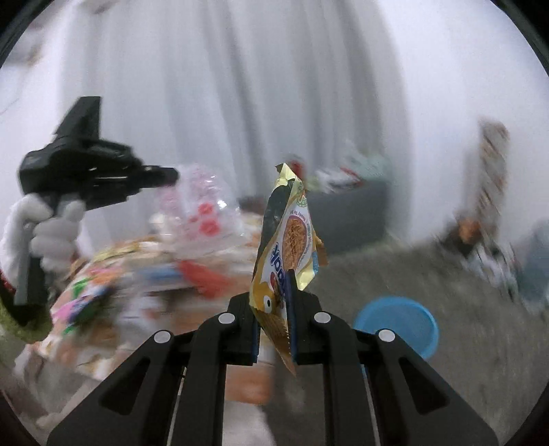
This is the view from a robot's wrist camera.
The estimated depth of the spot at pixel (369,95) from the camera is 112.8 centimeters.
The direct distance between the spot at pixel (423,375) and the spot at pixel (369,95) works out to 156.3 centimeters.
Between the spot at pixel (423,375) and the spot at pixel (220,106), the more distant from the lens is the spot at pixel (220,106).
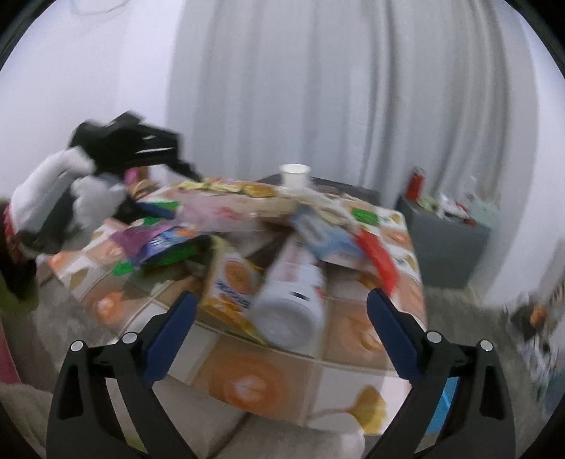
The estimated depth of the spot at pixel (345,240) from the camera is 23.6 centimeters.
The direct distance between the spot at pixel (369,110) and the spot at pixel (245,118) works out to 71.8 centimeters.
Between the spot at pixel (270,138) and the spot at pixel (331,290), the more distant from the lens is the spot at pixel (270,138).
